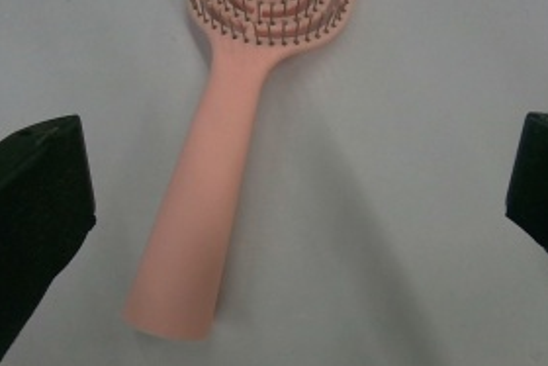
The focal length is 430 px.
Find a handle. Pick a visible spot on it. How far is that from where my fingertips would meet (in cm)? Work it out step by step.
Where the fingertips would meet: pixel (302, 161), depth ≈ 11.2 cm
Handle: pixel (212, 186), depth ≈ 14.7 cm
Ahead = object depth − fingertip depth = 14.7 − 11.2 = 3.5 cm
Right of the fingertips ≈ -2.8 cm
Down from the fingertips ≈ 1.1 cm
Distance = √(ahead² + right² + down²) = √(3.5² + (-2.8)² + 1.1²) = 4.6 cm
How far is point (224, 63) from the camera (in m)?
0.161
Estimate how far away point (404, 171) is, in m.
0.173
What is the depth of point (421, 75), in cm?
18.2
